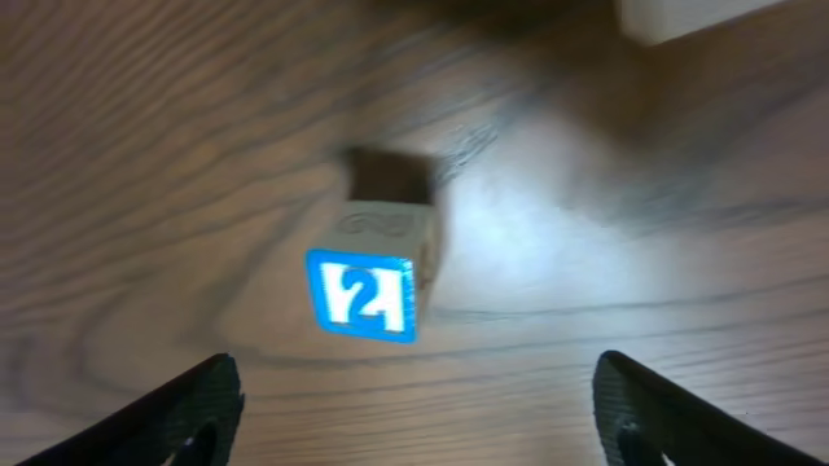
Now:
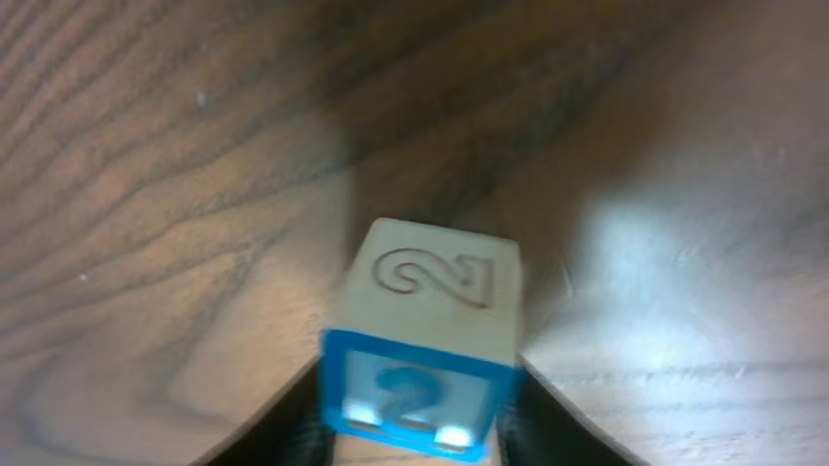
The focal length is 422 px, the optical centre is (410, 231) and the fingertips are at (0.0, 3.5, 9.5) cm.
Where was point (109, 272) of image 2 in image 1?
[187, 220]
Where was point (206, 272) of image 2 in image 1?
[261, 221]
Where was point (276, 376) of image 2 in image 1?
[301, 311]
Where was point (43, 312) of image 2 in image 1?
[126, 252]
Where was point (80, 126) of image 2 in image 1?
[194, 111]
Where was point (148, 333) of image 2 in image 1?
[207, 271]
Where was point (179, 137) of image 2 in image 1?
[261, 123]
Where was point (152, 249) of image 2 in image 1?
[224, 202]
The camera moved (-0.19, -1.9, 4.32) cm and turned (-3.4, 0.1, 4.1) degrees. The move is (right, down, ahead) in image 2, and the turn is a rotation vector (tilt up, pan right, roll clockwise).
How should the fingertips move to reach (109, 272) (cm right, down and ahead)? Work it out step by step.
Same point in image 1: (187, 220)
Lens distortion: small
With the camera's turn undone = (187, 220) rotated by (3.4, -0.1, -4.1) degrees = (184, 211)
Disparity in x = 184 - 109 = 75 px
Pixels from centre = 184 - 410 = -226 px
Depth = (focal length × move right - pixels from centre × move ahead) / disparity = (422 × (-0.19) - (-226) × 4.32) / 75 = (-80.18 - (-976.32)) / 75 = 896.14 / 75 = 11.9 cm
Right of the camera = (x - centre x) × depth / focal length = (109 - 410) × 11.9 / 422 = -8.5 cm
Down from the camera = (y - centre y) × depth / focal length = (272 - 231) × 11.9 / 422 = 1.2 cm
Offset = (right, down, depth) - fingertips = (-8.5, 1.2, 11.9) - (0.0, 3.5, 9.5) = (-8.5, -2.3, 2.4) cm
If I closed now, would that point be between the fingertips? no
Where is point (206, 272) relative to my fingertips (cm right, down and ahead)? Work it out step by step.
Same point in image 1: (261, 221)
Lens distortion: small
With the camera's turn undone = (261, 221) rotated by (3.4, -0.1, -4.1) degrees = (259, 207)
Disparity in y = 207 - 272 = -65 px
Pixels from centre = 207 - 231 = -24 px
Depth = (focal length × move down - pixels from centre × move ahead) / disparity = (422 × (-1.9) - (-24) × 4.32) / (-65) = (-801.8 - (-103.68)) / (-65) = -698.12 / (-65) = 10.7 cm
Right of the camera = (x - centre x) × depth / focal length = (206 - 410) × 10.7 / 422 = -5.2 cm
Down from the camera = (y - centre y) × depth / focal length = (272 - 231) × 10.7 / 422 = 1.0 cm
Offset = (right, down, depth) - fingertips = (-5.2, 1.0, 10.7) - (0.0, 3.5, 9.5) = (-5.2, -2.5, 1.2) cm
If I closed now, would that point be between the fingertips? no
